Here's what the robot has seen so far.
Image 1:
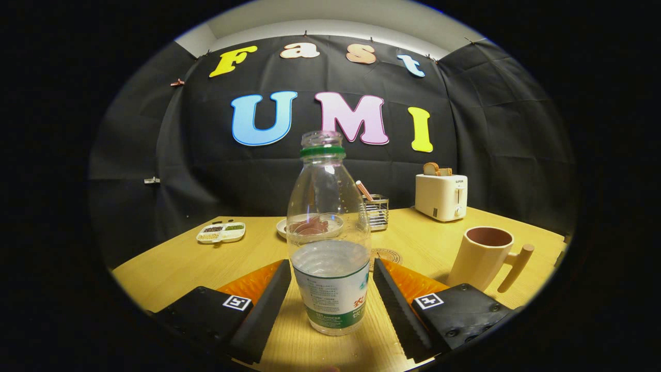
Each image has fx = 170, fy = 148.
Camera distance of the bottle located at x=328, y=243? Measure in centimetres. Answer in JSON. {"estimate_cm": 11.1}
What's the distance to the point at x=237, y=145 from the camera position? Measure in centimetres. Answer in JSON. {"estimate_cm": 60.9}
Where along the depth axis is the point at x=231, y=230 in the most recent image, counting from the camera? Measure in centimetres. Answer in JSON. {"estimate_cm": 43.4}
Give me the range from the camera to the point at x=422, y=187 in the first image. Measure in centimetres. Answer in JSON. {"estimate_cm": 58.3}
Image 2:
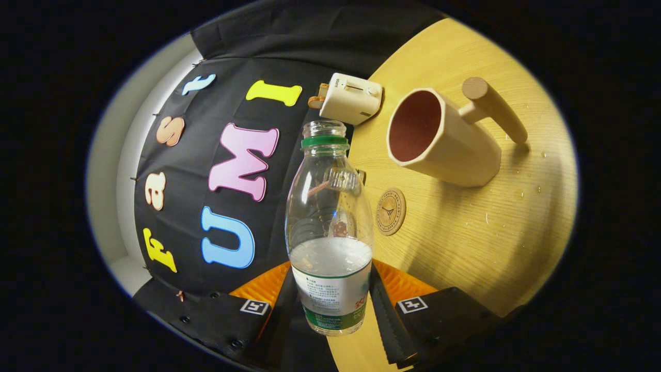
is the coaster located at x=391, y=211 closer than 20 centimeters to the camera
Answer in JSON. {"estimate": false}
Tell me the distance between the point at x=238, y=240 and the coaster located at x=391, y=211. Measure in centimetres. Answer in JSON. {"estimate_cm": 64.8}
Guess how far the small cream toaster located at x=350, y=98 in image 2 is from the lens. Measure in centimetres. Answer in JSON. {"estimate_cm": 38.4}
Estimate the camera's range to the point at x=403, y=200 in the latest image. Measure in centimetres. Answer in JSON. {"estimate_cm": 28.4}
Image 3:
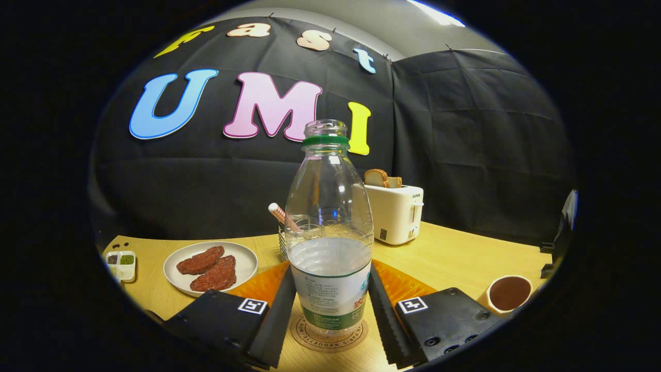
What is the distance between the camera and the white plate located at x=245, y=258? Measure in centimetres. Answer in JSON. {"estimate_cm": 29.5}
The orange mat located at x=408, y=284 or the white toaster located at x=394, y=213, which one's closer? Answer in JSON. {"estimate": "orange mat"}
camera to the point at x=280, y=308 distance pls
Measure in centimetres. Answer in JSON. {"estimate_cm": 7.3}
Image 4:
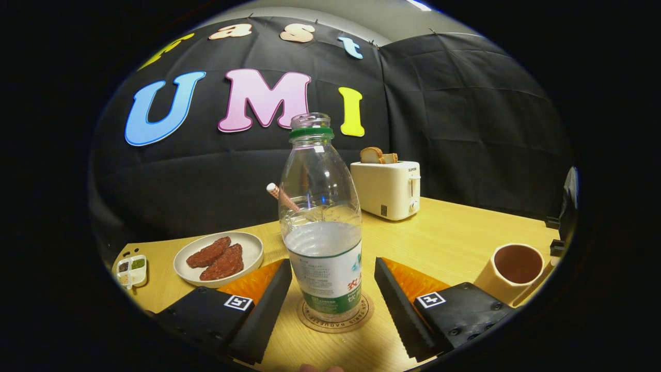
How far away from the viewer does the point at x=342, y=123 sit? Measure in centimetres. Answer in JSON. {"estimate_cm": 69.5}
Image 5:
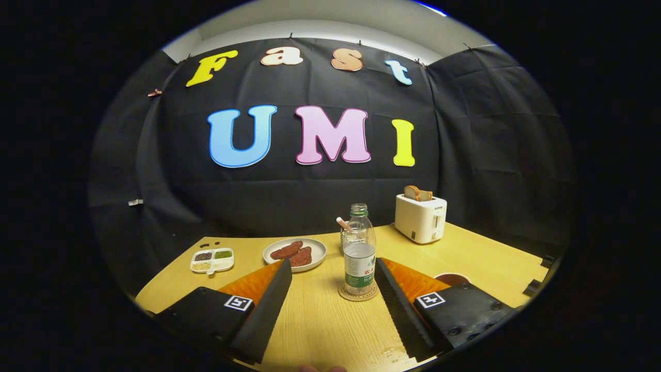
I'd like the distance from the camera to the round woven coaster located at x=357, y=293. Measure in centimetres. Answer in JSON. {"estimate_cm": 29.2}
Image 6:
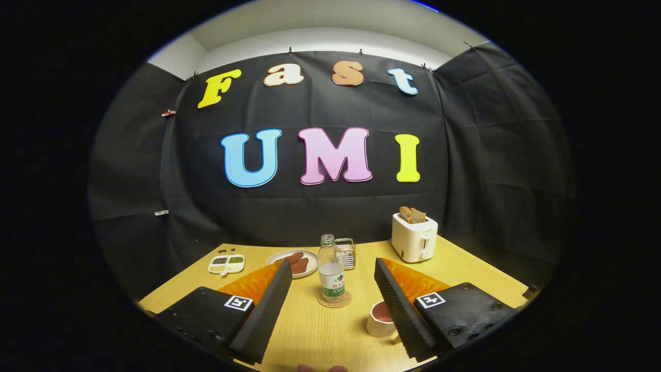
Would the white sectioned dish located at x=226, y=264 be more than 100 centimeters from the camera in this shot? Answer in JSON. {"estimate": false}
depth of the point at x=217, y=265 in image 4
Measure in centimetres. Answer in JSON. {"estimate_cm": 22.2}
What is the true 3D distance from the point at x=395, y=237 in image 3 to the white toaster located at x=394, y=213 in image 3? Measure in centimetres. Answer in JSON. {"estimate_cm": 7.3}
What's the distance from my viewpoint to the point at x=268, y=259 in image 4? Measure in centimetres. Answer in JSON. {"estimate_cm": 27.3}
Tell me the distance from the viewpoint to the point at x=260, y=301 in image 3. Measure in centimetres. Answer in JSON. {"estimate_cm": 6.9}
